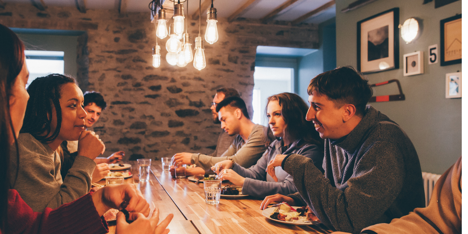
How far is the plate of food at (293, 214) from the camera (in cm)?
133.3
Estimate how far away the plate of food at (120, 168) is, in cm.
285.7
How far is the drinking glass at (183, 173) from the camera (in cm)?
241.2
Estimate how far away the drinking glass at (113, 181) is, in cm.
155.2
